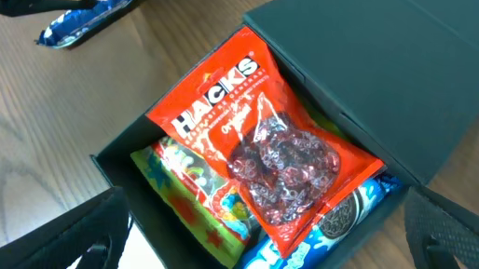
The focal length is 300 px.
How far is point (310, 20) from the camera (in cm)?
28.6
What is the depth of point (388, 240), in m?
0.28
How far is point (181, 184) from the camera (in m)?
0.29
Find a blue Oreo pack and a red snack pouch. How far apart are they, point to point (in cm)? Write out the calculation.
Blue Oreo pack: pixel (319, 240), depth: about 24.2 cm
Red snack pouch: pixel (232, 114), depth: about 24.6 cm
Offset across the image: about 12.4 cm
Depth offset = 24.6 - 24.2 = 0.4 cm
Total distance = sqrt(offset across the image^2 + depth offset^2) = sqrt(12.4^2 + 0.4^2) = 12.4 cm
